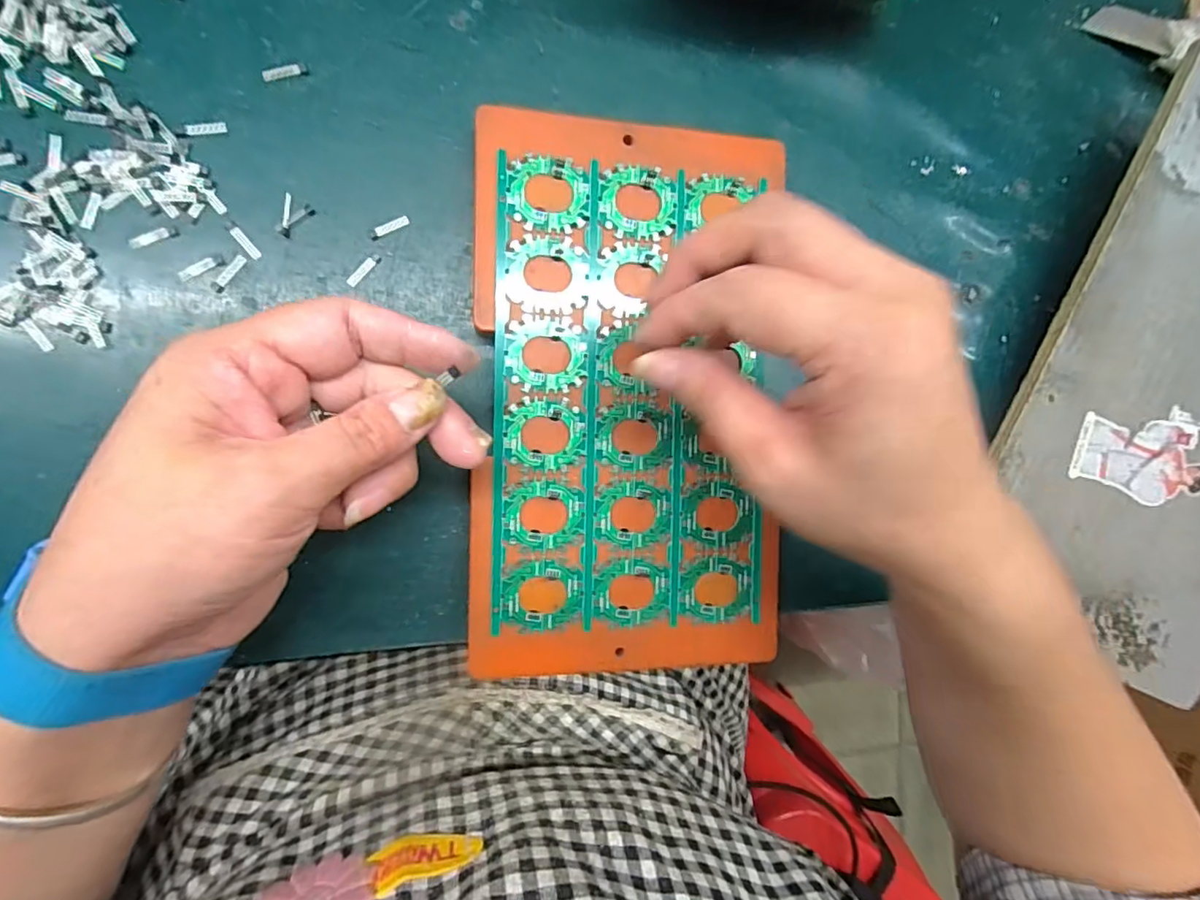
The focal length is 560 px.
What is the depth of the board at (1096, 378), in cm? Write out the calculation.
Opposite edges: (1191, 49), (1191, 707)
Physical size ≈ 34.4 cm
Size in the image = 707 − 49 = 658 px
Depth = focal length × physical size / size in the image = 560 × 34.4 / 658 = 29.3 cm
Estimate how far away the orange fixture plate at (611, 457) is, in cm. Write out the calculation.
Opposite edges: (629, 122), (622, 672)
Physical size ≈ 24.5 cm
Size in the image = √((629 − 622)² + (672 − 122)²) = 550 px
Depth = focal length × physical size / size in the image = 560 × 24.5 / 550 = 24.9 cm
